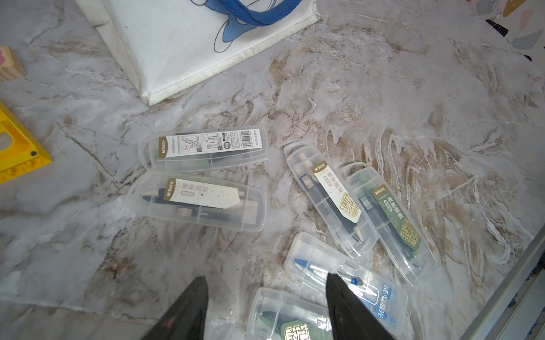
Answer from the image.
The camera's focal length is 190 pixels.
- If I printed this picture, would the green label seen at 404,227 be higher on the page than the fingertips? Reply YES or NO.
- YES.
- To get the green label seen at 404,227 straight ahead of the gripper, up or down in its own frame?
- To aim directly at the green label seen at 404,227, the end effector must shift, in its own frame, down.
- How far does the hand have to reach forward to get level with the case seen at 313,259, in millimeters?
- Along the tool axis, the case seen at 313,259 sits beyond the tool tip by 75 mm.
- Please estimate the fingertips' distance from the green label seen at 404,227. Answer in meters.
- Distance from the claw tips to the green label seen at 404,227 is estimated at 0.192 m.
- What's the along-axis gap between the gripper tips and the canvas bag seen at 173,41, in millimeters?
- The forward distance from the fingertips along the gripper's pointing direction to the canvas bag seen at 173,41 is 186 mm.
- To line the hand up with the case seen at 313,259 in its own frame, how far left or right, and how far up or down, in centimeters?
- In the tool frame, pointing the fingers straight at the case seen at 313,259 calls for a shift of 4.4 cm to the right and 6.9 cm down.
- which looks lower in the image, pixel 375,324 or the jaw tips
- In the image, pixel 375,324 appears lower than the jaw tips.
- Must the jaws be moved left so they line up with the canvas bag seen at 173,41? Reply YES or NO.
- YES
